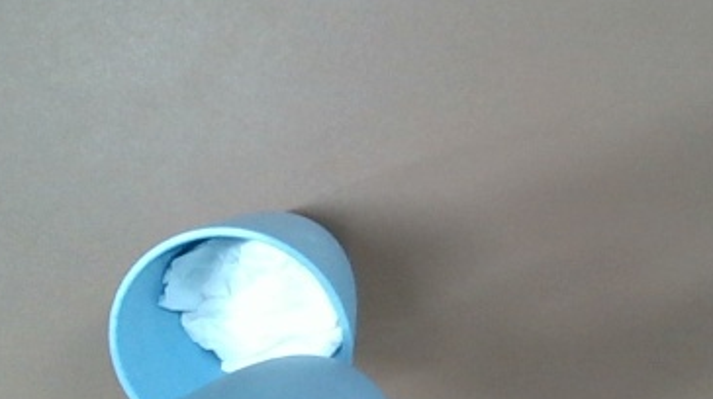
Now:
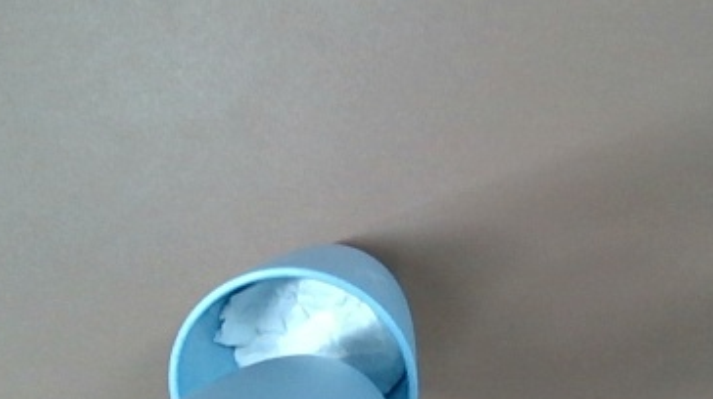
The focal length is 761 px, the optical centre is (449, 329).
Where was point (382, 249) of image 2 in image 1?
[331, 218]
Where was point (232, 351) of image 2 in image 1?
[178, 316]
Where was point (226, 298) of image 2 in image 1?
[168, 260]
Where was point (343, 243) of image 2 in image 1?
[293, 211]
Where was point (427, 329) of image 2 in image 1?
[376, 299]
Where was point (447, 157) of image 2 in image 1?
[396, 130]
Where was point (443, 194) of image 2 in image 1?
[392, 167]
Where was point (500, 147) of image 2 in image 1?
[448, 121]
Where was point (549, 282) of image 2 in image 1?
[495, 255]
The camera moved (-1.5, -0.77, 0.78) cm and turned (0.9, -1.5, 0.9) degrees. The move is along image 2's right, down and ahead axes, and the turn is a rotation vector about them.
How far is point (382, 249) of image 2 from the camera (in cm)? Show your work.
Match in image 1: (331, 218)
Lens distortion: small
Corrected for the turn = (331, 218) rotated by (-0.9, 1.5, -0.9) degrees = (350, 232)
Shift in x = 350 - 382 = -32 px
Pixels from centre = 350 - 449 = -99 px
Depth = (focal length × move right - pixels from centre × move ahead) / shift = (761 × (-1.5) - (-99) × 0.78) / (-32) = (-1141.5 - (-77.22)) / (-32) = -1064.28 / (-32) = 33.3 cm
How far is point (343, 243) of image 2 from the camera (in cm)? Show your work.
Match in image 1: (293, 211)
Lens distortion: small
Corrected for the turn = (293, 211) rotated by (-0.9, 1.5, -0.9) degrees = (312, 226)
Shift in x = 312 - 343 = -31 px
Pixels from centre = 312 - 449 = -137 px
Depth = (focal length × move right - pixels from centre × move ahead) / shift = (761 × (-1.5) - (-137) × 0.78) / (-31) = (-1141.5 - (-106.86)) / (-31) = -1034.64 / (-31) = 33.4 cm
